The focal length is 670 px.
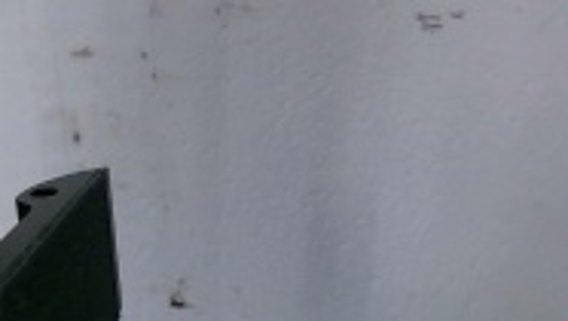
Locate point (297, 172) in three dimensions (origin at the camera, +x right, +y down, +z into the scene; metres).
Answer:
(0.005, 0.005, 0.240)

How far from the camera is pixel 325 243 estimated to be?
9.65 inches

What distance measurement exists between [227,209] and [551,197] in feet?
0.383

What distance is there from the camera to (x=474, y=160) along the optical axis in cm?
23.3

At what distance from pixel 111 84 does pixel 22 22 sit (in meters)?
0.037

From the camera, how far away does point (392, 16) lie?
225 millimetres

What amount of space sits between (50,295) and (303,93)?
0.160 metres

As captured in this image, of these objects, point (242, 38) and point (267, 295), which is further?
point (267, 295)

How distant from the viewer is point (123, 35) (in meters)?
0.235

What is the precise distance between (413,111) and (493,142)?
30 millimetres

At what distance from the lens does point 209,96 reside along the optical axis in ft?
0.777

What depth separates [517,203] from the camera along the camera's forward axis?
235 millimetres

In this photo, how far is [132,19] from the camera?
9.19 inches

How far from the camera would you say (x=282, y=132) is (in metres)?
0.237

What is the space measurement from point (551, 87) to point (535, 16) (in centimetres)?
2.4

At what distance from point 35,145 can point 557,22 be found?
0.189 meters

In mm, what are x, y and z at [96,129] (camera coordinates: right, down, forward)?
(-68, -11, 243)

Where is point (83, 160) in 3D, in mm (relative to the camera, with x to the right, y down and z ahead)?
(-74, 0, 246)

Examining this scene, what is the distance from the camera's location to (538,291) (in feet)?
0.794
